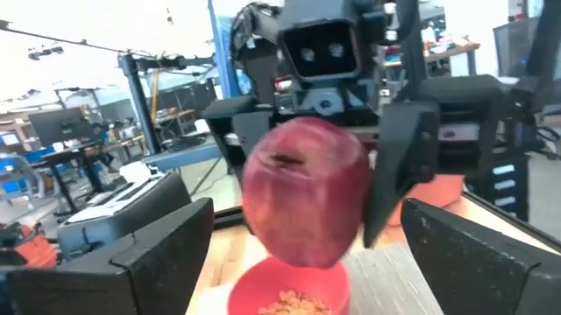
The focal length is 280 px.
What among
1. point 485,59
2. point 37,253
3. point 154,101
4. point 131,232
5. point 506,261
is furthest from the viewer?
point 485,59

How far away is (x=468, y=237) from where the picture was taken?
73mm

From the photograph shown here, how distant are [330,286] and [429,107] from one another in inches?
11.39

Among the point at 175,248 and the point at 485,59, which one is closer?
the point at 175,248

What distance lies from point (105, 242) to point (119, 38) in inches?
188.29

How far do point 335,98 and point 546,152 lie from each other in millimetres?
3138

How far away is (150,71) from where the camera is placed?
1.103m

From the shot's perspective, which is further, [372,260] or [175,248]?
[372,260]

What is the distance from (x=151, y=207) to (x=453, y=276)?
19.56 inches

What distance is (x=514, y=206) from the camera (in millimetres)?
685

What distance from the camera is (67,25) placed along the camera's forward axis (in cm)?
369.4

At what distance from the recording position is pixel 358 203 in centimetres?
13.8

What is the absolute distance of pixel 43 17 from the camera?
11.336 ft

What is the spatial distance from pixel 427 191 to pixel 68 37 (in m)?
4.802

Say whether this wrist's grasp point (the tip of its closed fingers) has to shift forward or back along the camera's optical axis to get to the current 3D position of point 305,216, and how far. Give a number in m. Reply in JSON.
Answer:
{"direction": "forward", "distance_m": 0.025}

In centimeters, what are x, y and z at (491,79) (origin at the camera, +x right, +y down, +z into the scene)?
(11.6, -4.5, 15.6)

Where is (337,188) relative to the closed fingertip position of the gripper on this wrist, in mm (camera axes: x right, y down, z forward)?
(15, -6, 21)

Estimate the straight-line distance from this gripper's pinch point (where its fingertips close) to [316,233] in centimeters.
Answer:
3.0

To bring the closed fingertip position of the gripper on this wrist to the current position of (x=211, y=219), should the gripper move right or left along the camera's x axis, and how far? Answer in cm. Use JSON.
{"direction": "left", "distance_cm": 3.6}

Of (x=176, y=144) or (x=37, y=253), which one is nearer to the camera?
(x=176, y=144)

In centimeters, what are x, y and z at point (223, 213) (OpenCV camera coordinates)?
(-15.2, 13.9, 73.2)

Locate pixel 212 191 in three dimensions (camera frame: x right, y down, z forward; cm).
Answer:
(-83.8, 36.9, 337.6)

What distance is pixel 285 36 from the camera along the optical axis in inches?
6.62

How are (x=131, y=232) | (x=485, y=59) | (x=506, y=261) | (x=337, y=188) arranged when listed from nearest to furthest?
(x=506, y=261) → (x=337, y=188) → (x=131, y=232) → (x=485, y=59)

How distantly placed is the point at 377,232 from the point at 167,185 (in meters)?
0.501

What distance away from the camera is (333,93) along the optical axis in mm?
191

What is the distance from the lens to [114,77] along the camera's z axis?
4.721 m
